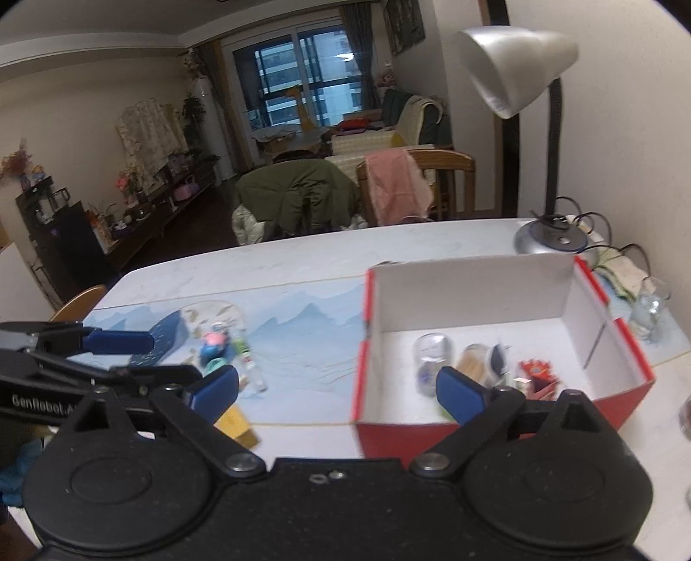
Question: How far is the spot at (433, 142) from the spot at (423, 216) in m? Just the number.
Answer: 1.02

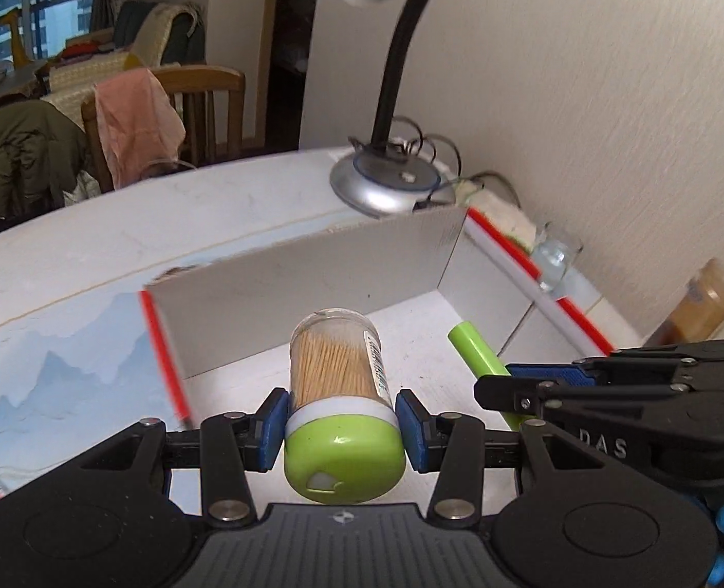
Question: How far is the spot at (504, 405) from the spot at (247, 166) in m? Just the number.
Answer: 0.50

